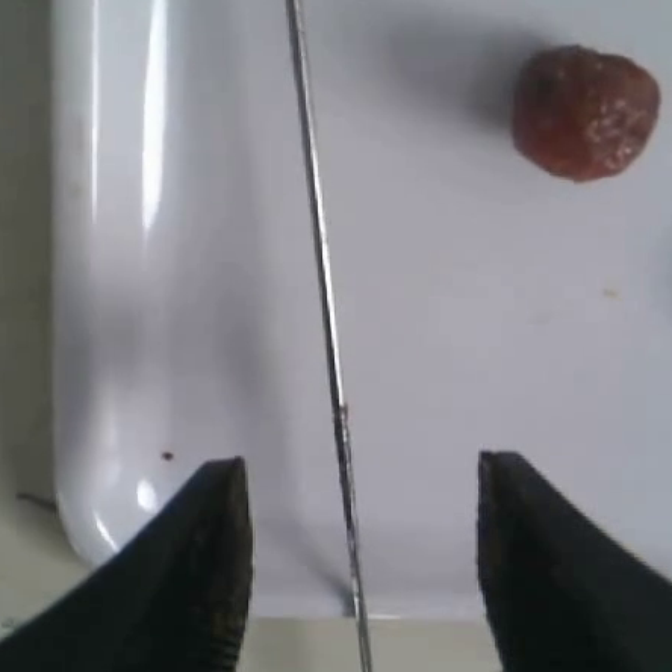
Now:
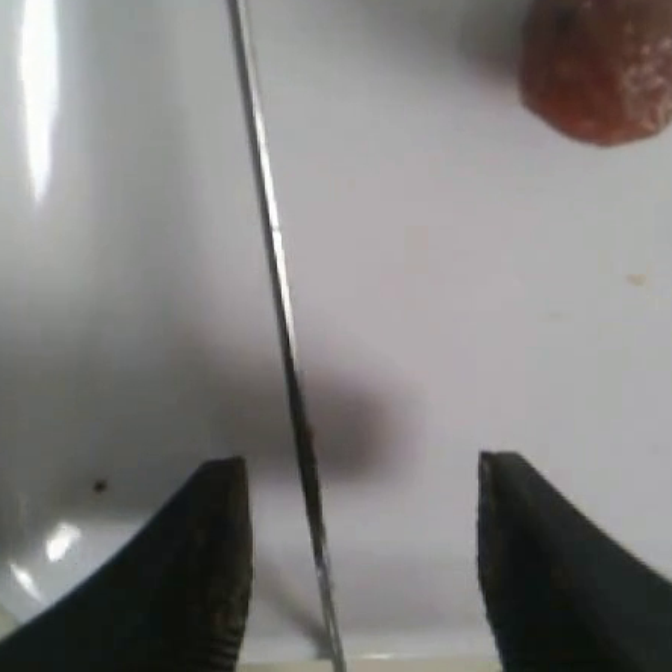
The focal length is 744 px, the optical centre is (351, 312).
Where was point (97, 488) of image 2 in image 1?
[165, 457]
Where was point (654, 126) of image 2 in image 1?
[616, 167]
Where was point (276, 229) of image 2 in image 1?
[324, 241]
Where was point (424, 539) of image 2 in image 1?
[437, 512]
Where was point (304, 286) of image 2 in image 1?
[343, 290]
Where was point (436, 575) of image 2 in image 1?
[447, 546]
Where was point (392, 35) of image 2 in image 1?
[416, 96]
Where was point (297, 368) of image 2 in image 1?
[336, 357]
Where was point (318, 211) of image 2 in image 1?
[356, 229]
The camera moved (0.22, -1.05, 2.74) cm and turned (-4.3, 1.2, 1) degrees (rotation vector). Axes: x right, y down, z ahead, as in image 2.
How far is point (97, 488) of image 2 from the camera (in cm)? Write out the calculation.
In image 1: (165, 457)
Lens distortion: small
Corrected for the turn = (165, 457) rotated by (4.3, -1.2, -1) degrees = (153, 404)
Parallax in y = 404 - 488 = -84 px
Pixels from centre = 404 - 312 = 92 px
Depth = (focal length × move down - pixels from centre × move ahead) / parallax = (744 × (-1.05) - 92 × 2.74) / (-84) = (-781.2 - 252.08) / (-84) = -1033.28 / (-84) = 12.3 cm
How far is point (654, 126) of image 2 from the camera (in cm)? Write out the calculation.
In image 1: (616, 167)
Lens distortion: small
Corrected for the turn = (616, 167) rotated by (4.3, -1.2, -1) degrees = (600, 105)
Parallax in x = 600 - 654 = -54 px
Pixels from centre = 600 - 351 = 249 px
Depth = (focal length × move right - pixels from centre × move ahead) / parallax = (744 × 0.22 - 249 × 2.74) / (-54) = (163.68 - 682.26) / (-54) = -518.58 / (-54) = 9.6 cm
